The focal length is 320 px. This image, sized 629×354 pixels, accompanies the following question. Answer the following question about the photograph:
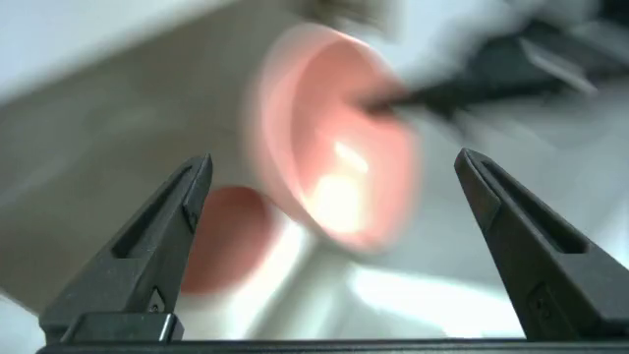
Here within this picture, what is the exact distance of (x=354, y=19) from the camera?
0.32 meters

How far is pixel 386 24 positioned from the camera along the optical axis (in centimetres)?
31.8

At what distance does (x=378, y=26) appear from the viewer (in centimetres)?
32.1
